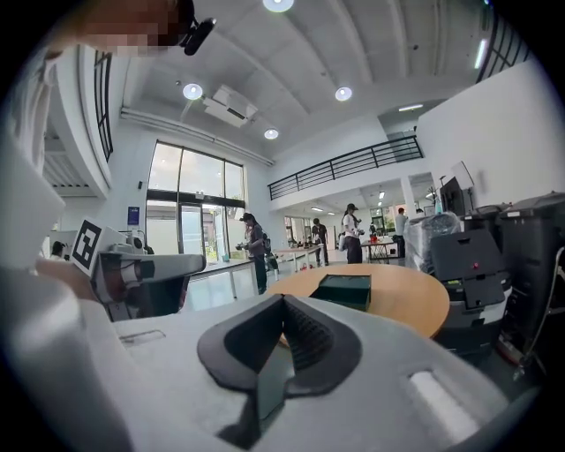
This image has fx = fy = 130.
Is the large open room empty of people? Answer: No, several people are standing in the room.
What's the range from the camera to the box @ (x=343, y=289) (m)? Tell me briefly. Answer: Seen from the camera, the box @ (x=343, y=289) lies at a depth of 0.55 meters.
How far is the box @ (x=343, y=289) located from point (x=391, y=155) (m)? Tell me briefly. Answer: The actual distance between the box @ (x=343, y=289) and point (x=391, y=155) is close to 4.90 meters.
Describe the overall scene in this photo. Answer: This is a wide-angle view of a bright, high-ceilinged indoor space with white walls, tall windows and an upper level behind a black railing. A gripper fills the foreground, with a round wooden-topped table just beyond it and dark cases on the right. Several people are standing further back near other tables.
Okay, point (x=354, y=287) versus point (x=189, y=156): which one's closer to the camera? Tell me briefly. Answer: Between point (x=354, y=287) and point (x=189, y=156), the one that comes first in depth is point (x=354, y=287).
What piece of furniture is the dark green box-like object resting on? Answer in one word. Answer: Table
